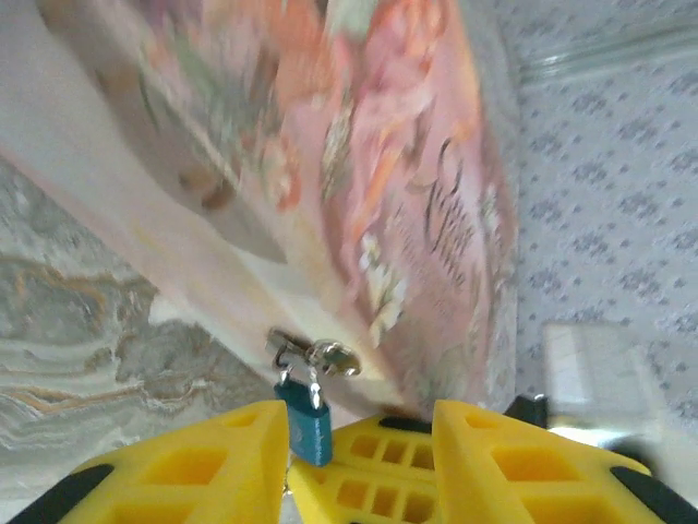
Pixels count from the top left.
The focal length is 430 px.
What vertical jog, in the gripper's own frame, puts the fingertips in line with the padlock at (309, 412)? 1.6 in down
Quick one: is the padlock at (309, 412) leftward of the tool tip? yes
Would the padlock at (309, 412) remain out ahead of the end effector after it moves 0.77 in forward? yes
